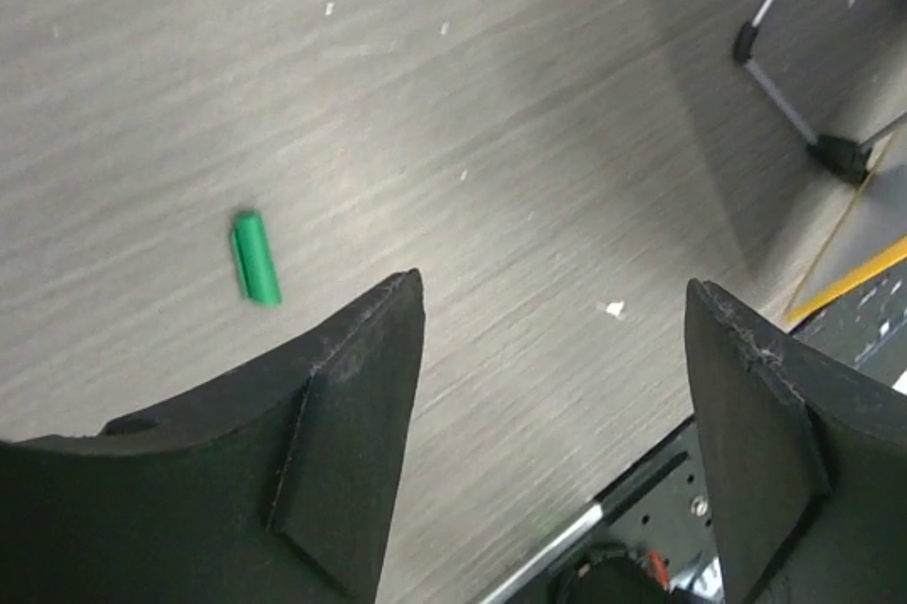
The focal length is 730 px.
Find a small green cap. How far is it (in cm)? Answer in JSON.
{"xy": [251, 256], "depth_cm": 31.5}
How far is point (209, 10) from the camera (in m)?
0.302
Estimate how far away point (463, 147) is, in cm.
36.9
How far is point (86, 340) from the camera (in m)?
0.295
